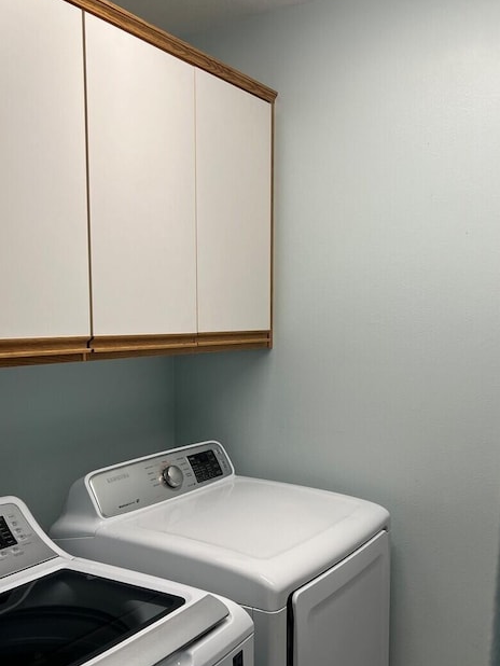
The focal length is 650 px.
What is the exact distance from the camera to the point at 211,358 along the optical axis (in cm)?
244

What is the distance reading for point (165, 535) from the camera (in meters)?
1.65

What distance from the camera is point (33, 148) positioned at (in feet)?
4.64

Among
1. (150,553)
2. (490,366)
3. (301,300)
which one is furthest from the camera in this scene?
(301,300)

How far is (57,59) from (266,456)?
1.43 m

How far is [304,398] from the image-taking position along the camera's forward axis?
2229 millimetres

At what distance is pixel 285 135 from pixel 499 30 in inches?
28.1

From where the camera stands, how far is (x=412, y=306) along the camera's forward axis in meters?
2.02

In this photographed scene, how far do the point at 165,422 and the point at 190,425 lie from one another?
0.10 m

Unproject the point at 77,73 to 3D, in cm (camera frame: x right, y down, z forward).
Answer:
(-39, -59, 151)

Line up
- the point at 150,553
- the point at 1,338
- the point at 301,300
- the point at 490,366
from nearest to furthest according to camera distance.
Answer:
the point at 1,338, the point at 150,553, the point at 490,366, the point at 301,300

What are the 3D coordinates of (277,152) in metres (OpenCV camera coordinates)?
(0.09, -0.62, 2.26)

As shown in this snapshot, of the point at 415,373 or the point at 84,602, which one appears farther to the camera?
the point at 415,373

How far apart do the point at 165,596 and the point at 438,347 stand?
1102 mm

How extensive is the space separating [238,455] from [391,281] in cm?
86

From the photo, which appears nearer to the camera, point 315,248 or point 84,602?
point 84,602

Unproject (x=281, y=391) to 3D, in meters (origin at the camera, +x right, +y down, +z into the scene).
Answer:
(0.11, 0.21, 2.28)

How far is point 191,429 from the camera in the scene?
99.0 inches

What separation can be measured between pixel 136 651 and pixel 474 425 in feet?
3.97

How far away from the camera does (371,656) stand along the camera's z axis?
1.86 m

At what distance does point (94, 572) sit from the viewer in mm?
1516

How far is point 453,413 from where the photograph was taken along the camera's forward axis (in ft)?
6.41

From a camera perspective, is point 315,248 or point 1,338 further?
point 315,248
